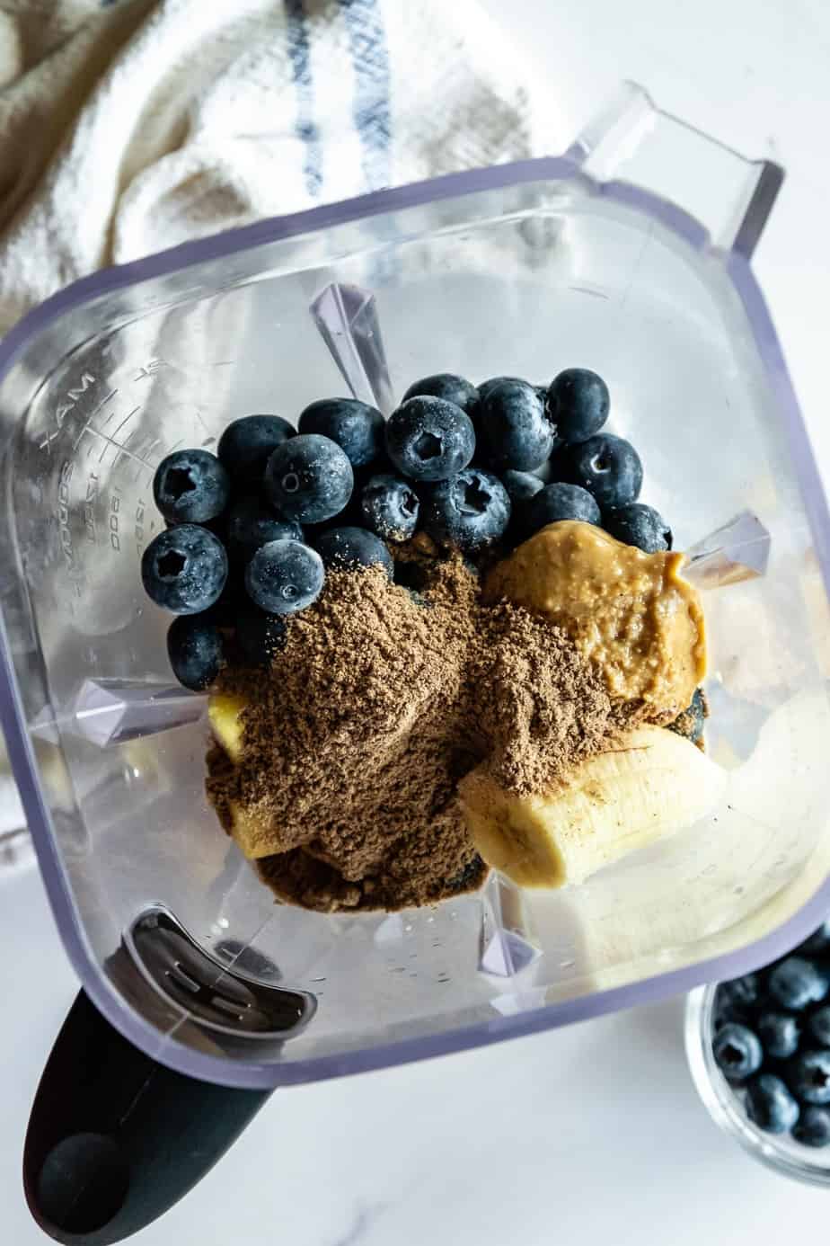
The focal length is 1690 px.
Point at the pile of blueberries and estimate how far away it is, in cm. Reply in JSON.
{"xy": [374, 499], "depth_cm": 36.2}
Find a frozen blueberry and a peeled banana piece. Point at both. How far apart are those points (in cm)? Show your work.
Frozen blueberry: at (516, 426), depth ≈ 36.8 cm
Peeled banana piece: at (594, 809), depth ≈ 35.7 cm
Offset in the image plane ≈ 8.4 cm
Depth offset = 36.8 - 35.7 = 1.1 cm
Straight-line distance = √(offset in the image plane² + depth offset²) = √(8.4² + 1.1²) = 8.5 cm
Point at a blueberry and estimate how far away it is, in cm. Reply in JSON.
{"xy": [184, 568], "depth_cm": 35.5}
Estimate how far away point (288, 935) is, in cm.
40.3
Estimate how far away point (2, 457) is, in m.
0.376
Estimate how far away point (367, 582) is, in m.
0.358
